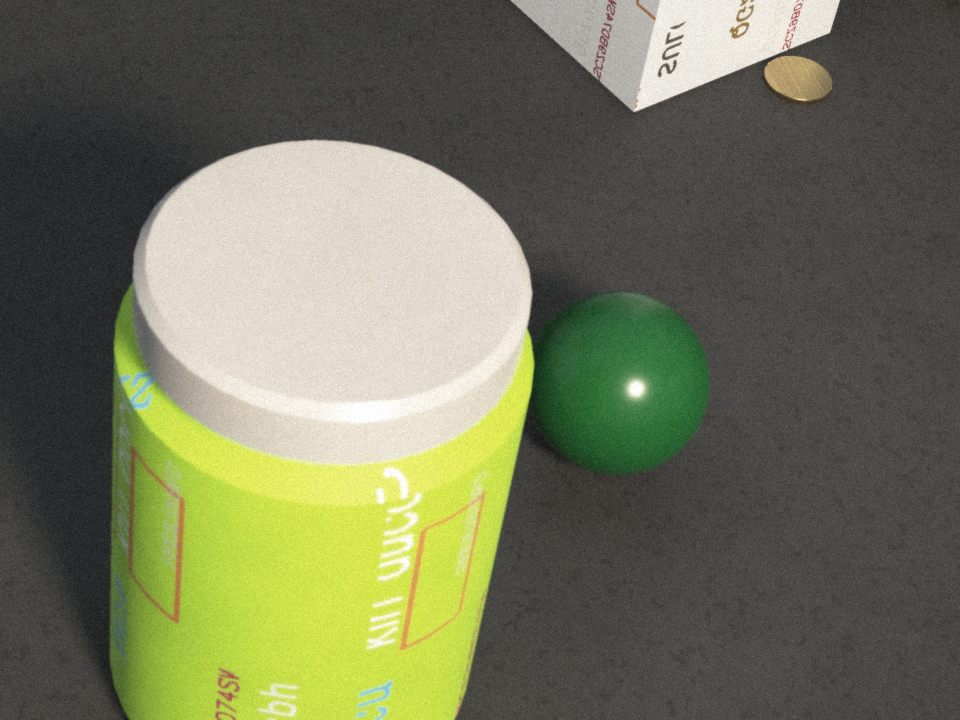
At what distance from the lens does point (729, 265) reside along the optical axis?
569 millimetres

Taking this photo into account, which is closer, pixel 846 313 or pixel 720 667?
pixel 720 667

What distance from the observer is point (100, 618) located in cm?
46.5

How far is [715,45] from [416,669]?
0.845 feet

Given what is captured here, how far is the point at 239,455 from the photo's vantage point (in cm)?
36.6

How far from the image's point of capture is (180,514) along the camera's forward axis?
380 millimetres

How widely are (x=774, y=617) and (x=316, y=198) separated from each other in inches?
6.46

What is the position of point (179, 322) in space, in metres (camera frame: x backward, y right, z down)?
(-0.363, -0.050, -0.006)

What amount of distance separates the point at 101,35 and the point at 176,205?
232 millimetres

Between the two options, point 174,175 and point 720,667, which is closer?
point 720,667

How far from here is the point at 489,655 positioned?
1.548ft

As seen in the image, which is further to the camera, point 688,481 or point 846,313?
point 846,313

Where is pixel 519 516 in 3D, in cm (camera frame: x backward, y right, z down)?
(-50.0, 0.9, 3.6)

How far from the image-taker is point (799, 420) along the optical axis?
0.533 meters

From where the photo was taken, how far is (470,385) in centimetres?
36.4

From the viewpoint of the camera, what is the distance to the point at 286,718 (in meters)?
0.411

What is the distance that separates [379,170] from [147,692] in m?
0.114
